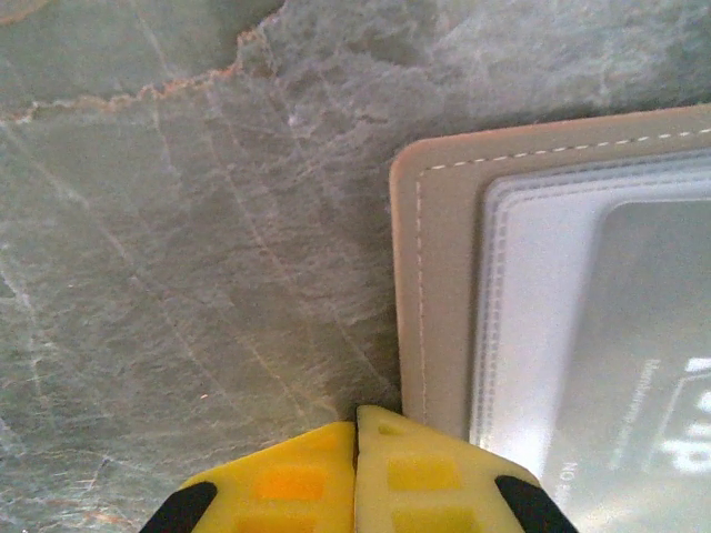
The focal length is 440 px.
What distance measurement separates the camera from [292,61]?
0.201 feet

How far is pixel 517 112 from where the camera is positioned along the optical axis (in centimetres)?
6.6

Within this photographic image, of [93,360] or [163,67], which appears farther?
[93,360]

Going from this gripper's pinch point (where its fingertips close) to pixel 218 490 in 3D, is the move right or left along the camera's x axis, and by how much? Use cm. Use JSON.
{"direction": "left", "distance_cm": 2.0}

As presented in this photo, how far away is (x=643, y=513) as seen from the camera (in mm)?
103

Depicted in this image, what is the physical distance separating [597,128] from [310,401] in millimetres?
71

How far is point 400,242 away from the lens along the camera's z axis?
0.240 feet

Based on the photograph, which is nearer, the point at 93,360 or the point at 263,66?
the point at 263,66

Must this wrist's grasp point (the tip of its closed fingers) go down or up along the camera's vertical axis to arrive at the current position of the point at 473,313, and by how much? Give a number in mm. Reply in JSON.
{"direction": "up", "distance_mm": 26}

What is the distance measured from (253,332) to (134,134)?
0.04 metres

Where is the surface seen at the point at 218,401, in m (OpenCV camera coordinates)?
(-0.026, 0.027, 0.087)

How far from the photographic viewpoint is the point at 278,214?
0.07m

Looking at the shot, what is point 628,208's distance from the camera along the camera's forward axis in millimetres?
70

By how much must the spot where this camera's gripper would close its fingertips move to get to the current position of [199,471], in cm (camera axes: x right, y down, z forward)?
(-3.4, 1.0, 0.2)

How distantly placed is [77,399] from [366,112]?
0.253 ft

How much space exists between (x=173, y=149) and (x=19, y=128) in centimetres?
2.2

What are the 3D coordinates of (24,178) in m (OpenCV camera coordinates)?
(-0.050, -0.014, 0.066)

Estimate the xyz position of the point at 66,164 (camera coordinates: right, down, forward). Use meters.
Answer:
(-0.043, -0.016, 0.066)

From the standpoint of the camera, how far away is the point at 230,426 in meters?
0.09

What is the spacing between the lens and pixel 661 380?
8.4 centimetres

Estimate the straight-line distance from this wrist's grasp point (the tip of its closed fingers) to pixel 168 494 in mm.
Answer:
46

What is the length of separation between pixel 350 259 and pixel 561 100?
41 millimetres

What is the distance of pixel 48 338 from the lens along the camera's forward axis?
0.258 ft

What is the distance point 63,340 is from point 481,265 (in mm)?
76
